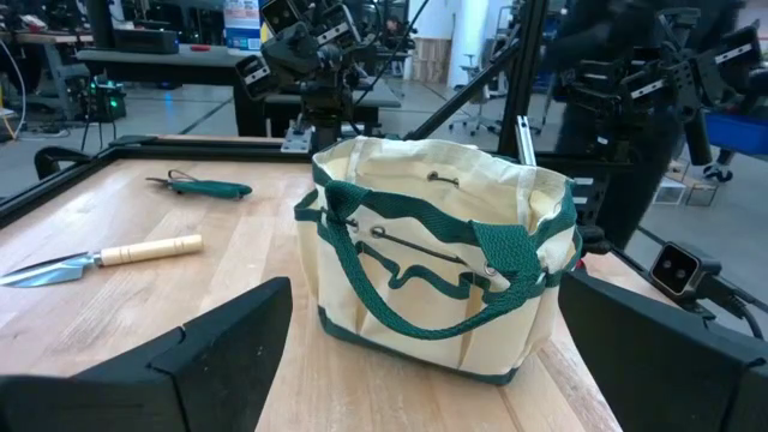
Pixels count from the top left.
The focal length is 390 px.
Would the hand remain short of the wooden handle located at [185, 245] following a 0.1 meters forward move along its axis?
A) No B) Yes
B) Yes
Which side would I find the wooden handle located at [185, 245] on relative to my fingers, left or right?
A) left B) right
A) left
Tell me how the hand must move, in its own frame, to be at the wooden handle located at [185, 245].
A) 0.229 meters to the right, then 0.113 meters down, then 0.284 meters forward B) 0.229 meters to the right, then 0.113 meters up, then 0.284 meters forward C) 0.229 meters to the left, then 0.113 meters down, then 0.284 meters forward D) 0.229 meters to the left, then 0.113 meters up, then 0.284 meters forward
C) 0.229 meters to the left, then 0.113 meters down, then 0.284 meters forward
